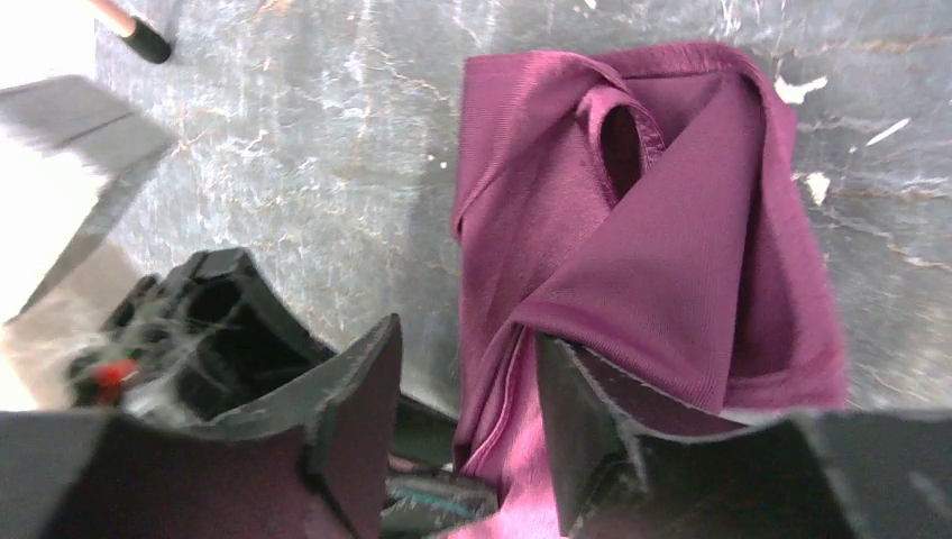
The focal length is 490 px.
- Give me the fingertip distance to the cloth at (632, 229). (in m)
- 0.056 m
